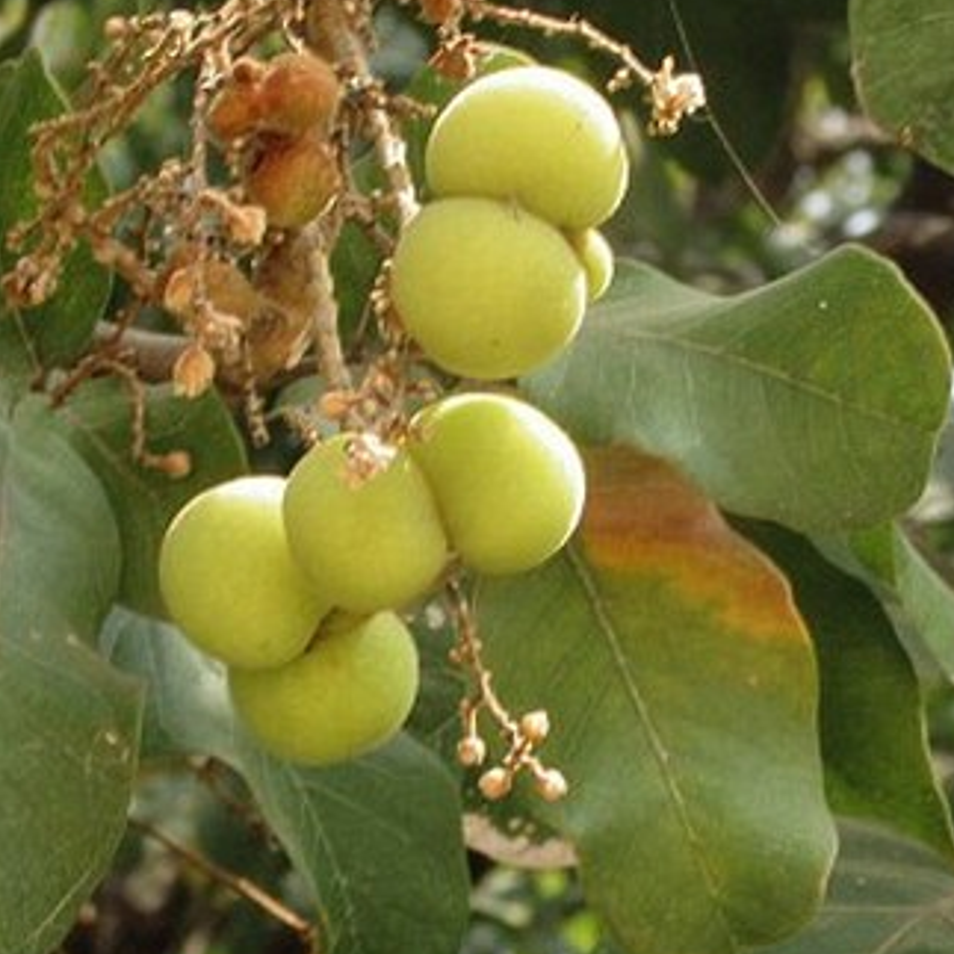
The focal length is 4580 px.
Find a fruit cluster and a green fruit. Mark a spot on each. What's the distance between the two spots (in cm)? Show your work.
Fruit cluster: at (361, 562), depth ≈ 50.5 cm
Green fruit: at (533, 146), depth ≈ 51.6 cm
Gap across the image ≈ 5.0 cm
Depth gap = 51.6 - 50.5 = 1.1 cm
Distance = √(gap across the image² + depth gap²) = √(5.0² + 1.1²) = 5.1 cm
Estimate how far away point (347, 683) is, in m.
0.531
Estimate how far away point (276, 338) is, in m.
0.549
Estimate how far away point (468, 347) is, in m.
0.514
